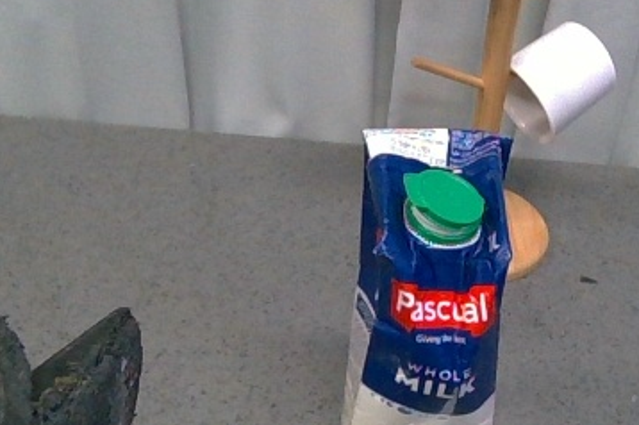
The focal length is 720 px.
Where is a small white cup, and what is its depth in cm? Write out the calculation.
Pixel: (559, 74)
Endpoints: (509, 116), (600, 41)
Apparent size = sqrt((600 - 509)**2 + (116 - 41)**2) = 118 px
Physical size ~ 8.6 cm
Distance = focal length * physical size / apparent size = 720 * 8.6 / 118 = 52.5 cm
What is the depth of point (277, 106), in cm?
70.5
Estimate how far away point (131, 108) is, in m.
0.715
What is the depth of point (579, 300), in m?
0.537
